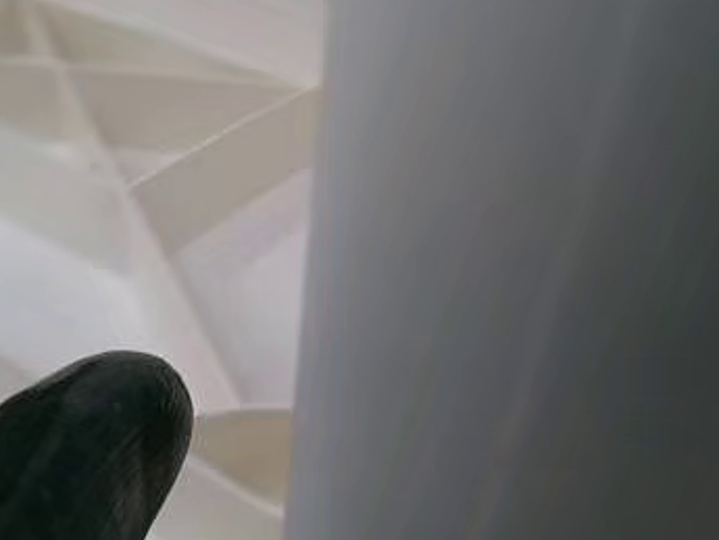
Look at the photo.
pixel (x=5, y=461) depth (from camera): 66 millimetres
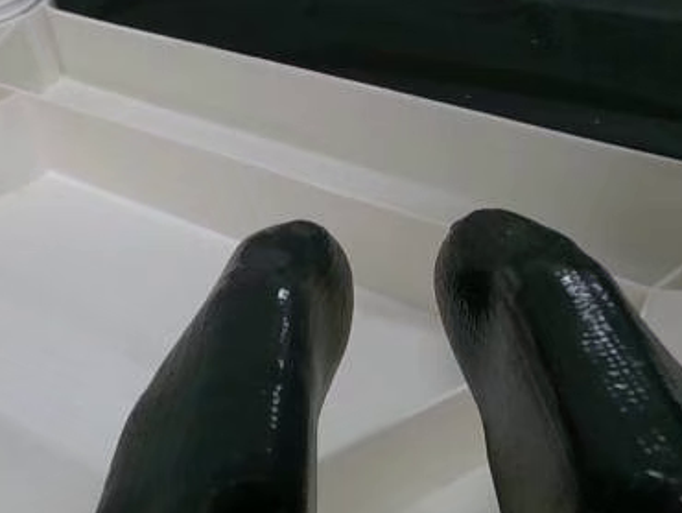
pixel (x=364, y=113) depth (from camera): 231 millimetres
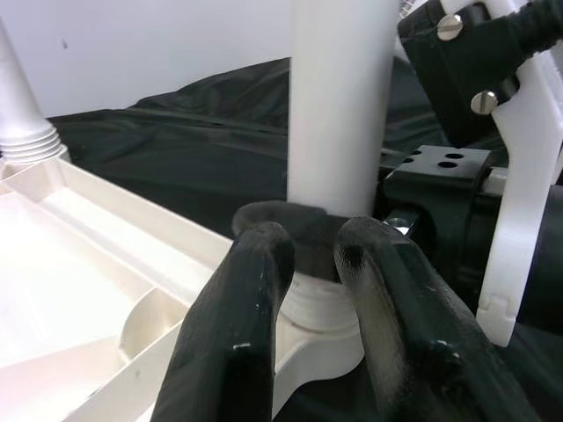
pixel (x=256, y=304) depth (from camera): 63 millimetres
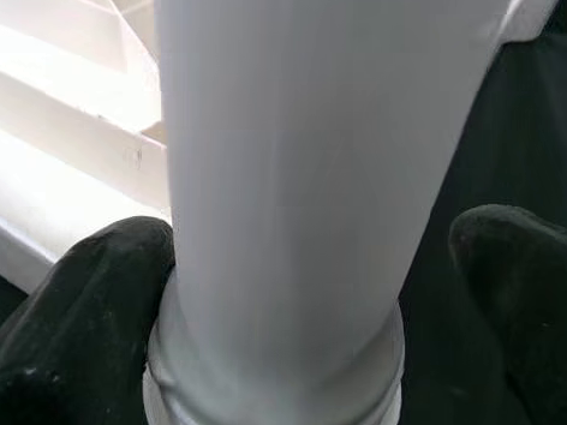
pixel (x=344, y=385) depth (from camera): 69 millimetres
